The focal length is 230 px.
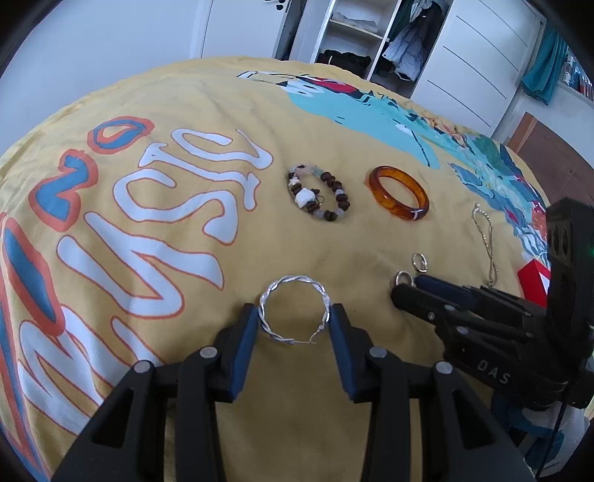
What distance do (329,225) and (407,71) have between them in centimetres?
148.9

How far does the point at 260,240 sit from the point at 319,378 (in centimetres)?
8.9

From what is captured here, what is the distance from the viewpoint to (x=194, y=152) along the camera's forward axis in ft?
0.574

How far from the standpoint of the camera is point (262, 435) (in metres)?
0.074

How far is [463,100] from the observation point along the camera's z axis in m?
0.947

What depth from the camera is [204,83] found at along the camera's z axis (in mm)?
309

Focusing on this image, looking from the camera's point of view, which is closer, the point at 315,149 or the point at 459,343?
the point at 459,343

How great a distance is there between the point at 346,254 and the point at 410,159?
0.241 m

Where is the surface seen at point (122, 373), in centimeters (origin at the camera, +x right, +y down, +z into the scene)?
(-7.3, 5.2, 6.5)

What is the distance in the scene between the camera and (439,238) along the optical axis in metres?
0.201

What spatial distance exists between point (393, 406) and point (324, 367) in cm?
5.8

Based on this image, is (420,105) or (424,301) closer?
(424,301)

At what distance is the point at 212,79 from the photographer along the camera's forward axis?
0.340 m

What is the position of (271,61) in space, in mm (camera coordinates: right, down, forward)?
(-91, -773, 695)

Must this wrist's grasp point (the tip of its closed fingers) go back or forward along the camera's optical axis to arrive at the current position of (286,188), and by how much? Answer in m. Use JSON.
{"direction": "forward", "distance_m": 0.056}

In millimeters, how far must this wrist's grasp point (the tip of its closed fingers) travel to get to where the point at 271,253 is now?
37

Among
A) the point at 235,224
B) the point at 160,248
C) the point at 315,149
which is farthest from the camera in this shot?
the point at 315,149

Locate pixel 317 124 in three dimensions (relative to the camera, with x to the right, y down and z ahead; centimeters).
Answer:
(3.2, -17.6, 28.3)

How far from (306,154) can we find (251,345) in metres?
0.201

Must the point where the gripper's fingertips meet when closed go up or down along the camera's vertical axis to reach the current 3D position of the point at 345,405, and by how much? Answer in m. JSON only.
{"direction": "down", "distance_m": 0.043}

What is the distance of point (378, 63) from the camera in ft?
3.319

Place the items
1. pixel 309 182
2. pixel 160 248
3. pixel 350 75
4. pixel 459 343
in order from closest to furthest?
pixel 459 343 < pixel 160 248 < pixel 309 182 < pixel 350 75

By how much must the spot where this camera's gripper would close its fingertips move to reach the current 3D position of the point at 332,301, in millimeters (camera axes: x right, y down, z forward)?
(23, -5, 0)

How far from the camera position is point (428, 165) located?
31.6cm

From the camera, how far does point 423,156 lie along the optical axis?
341 millimetres

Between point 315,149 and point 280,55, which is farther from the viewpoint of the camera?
point 280,55

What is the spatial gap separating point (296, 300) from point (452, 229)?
21.5 cm
